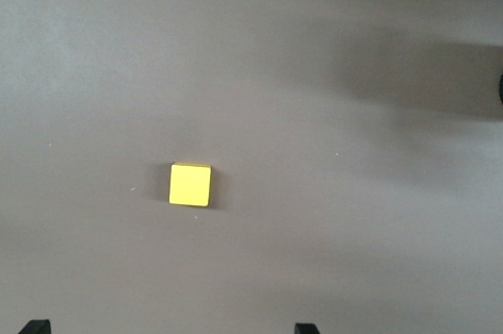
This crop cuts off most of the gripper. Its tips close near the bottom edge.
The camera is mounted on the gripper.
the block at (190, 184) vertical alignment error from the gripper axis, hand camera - Up 16 millimeters.
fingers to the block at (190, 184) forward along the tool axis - 365 millimeters.
